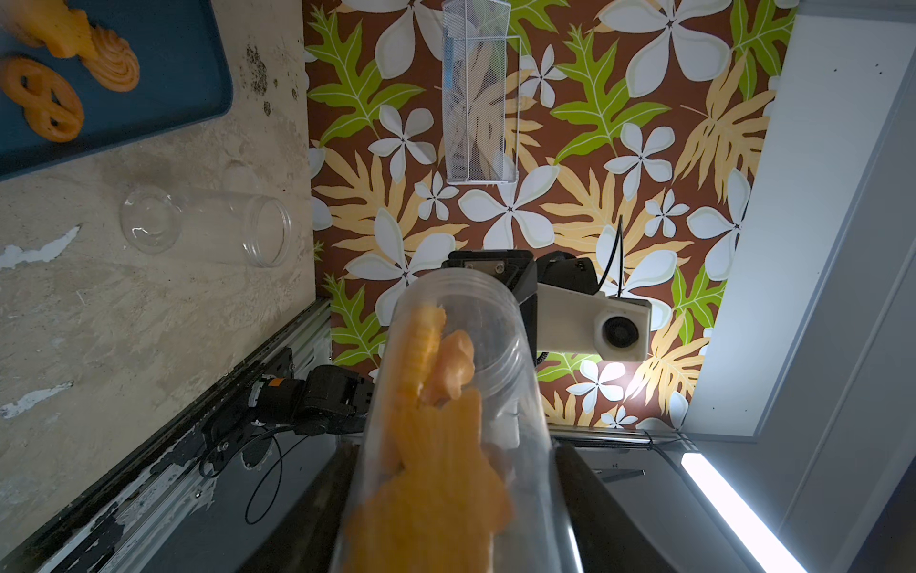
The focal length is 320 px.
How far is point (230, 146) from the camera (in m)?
0.41
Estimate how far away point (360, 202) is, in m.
0.72
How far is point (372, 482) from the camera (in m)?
0.07
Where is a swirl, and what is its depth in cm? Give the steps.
Position in the image: (111, 66)
Opposite edges: (103, 86), (120, 38)
Apparent size = √((120 − 103)² + (86 − 38)²) = 51 px
Real size ≈ 3.9 cm
Depth = focal length × real size / apparent size = 320 × 3.9 / 51 = 24.5 cm
